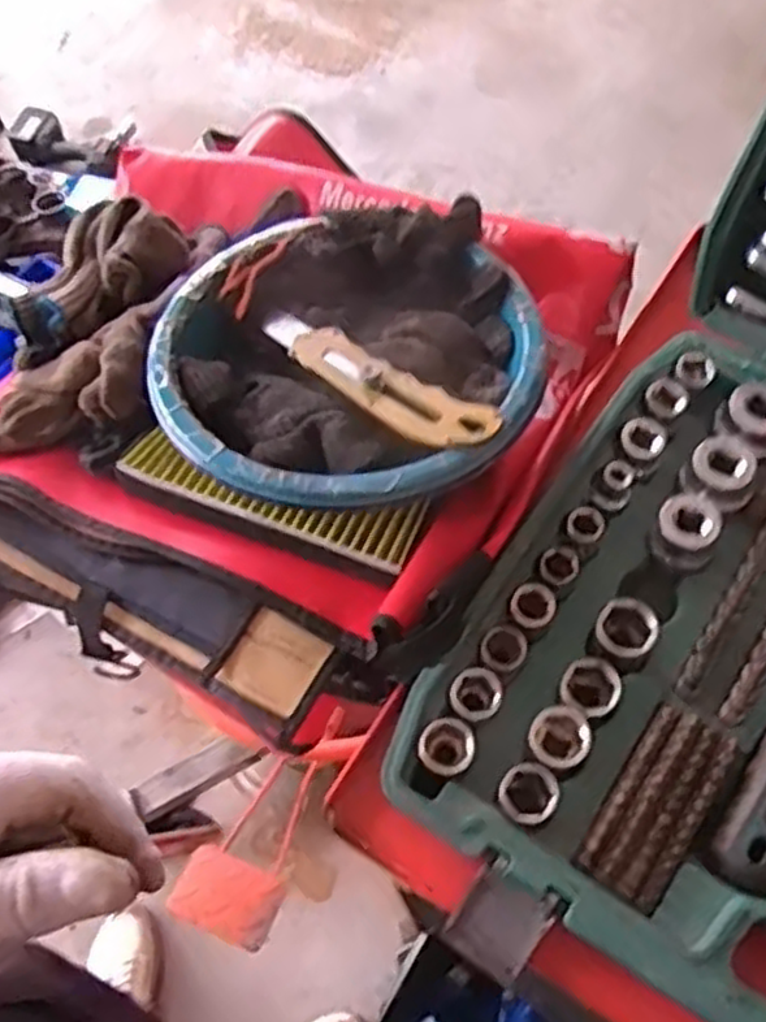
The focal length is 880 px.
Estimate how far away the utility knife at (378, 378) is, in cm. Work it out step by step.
Edges: (262, 330), (487, 442)
Real size across the view ≈ 13.2 cm
Size in the image = √((487 − 262)² + (442 − 330)²) = 251 px
Distance from the camera = focal length × real size / size in the image = 880 × 13.2 / 251 = 46.3 cm
